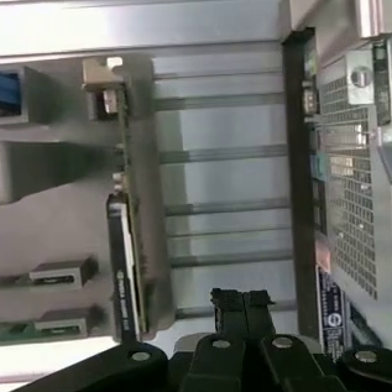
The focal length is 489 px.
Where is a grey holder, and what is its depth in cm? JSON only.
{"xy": [14, 172], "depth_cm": 22.5}
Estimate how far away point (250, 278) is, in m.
0.375
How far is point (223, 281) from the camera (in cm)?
37.4
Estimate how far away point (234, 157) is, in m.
0.371
